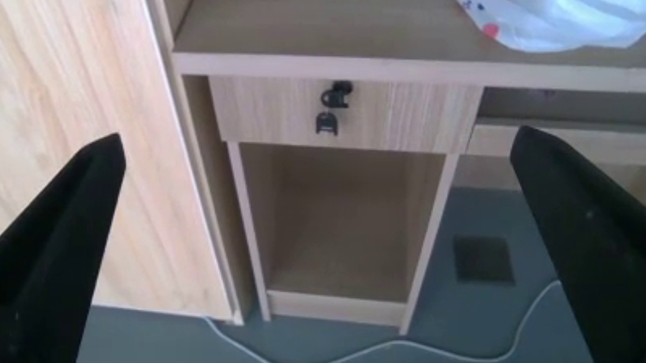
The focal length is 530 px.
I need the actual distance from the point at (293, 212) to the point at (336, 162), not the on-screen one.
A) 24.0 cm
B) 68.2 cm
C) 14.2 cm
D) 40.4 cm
C
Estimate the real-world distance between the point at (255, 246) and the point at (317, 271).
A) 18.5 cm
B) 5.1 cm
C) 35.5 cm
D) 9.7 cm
A
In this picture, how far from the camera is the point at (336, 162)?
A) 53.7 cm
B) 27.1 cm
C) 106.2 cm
C
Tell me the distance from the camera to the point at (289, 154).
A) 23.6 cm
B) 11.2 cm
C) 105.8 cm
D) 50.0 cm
C
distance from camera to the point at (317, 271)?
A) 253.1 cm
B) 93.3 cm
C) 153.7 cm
B
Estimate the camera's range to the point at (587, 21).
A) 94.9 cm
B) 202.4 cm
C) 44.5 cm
C
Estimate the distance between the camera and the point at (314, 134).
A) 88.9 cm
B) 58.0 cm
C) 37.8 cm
B
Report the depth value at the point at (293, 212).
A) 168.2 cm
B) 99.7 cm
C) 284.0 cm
B
